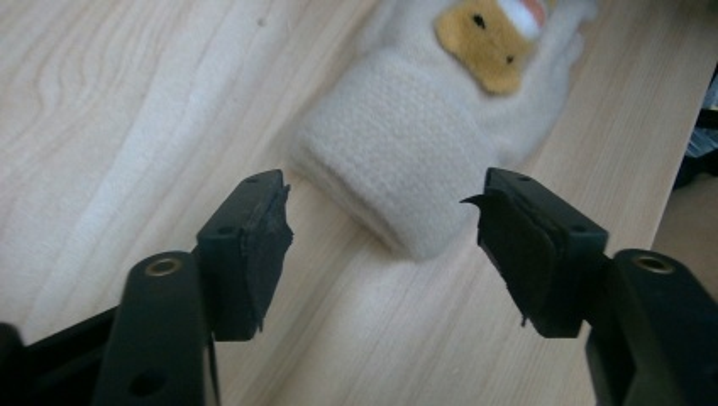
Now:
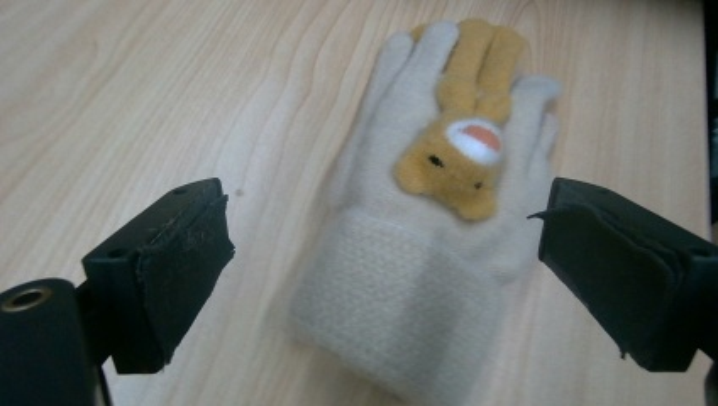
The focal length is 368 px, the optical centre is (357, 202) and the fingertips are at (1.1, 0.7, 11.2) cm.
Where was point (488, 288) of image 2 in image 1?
[490, 159]
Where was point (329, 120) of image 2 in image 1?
out of view
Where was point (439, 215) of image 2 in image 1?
[465, 79]
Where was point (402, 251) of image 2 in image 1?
[426, 98]
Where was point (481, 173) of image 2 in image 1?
[518, 45]
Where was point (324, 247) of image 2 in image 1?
[350, 79]
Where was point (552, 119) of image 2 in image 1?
[580, 40]
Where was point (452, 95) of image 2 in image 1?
out of view
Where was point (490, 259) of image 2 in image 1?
[499, 134]
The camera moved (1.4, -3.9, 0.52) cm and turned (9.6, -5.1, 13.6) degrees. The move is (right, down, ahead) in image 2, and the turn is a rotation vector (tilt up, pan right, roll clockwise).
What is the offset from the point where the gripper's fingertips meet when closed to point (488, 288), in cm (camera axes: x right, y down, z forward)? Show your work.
Same point in image 1: (490, 159)
Lens distortion: small
With the camera's turn undone = (490, 159) rotated by (-9.6, 5.1, -13.6) degrees = (519, 185)
Shift in y = 185 − 288 = -103 px
Pixels from centre = 185 − 202 = -17 px
Depth = (focal length × move down − pixels from centre × move ahead) ÷ shift = (368 × (-3.9) − (-17) × 0.52) ÷ (-103) = (-1435.2 − (-8.84)) ÷ (-103) = -1426.36 ÷ (-103) = 13.8 cm
Right of the camera = (x − centre x) × depth ÷ focal length = (488 − 357) × 13.8 ÷ 368 = 4.9 cm
Down from the camera = (y − centre y) × depth ÷ focal length = (288 − 202) × 13.8 ÷ 368 = 3.2 cm
From the fingertips = (right, down, depth) − fingertips = (4.9, 3.2, 13.8) − (1.1, 0.7, 11.2) = (3.8, 2.5, 2.6) cm
Between the fingers? no
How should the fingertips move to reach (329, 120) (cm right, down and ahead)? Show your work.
Same point in image 1: out of view, so can't triangulate
Estimated depth ≈ 20.0 cm
Right of the camera = (x − centre x) × depth ÷ focal length = (329 − 357) × 20.0 ÷ 368 = -1.5 cm
Down from the camera = (y − centre y) × depth ÷ focal length = (120 − 202) × 20.0 ÷ 368 = -4.5 cm
From the fingertips = (right, down, depth) − fingertips = (-1.5, -4.5, 20.0) − (1.1, 0.7, 11.2) = (-2.6, -5.2, 8.8) cm
Between the fingers? no
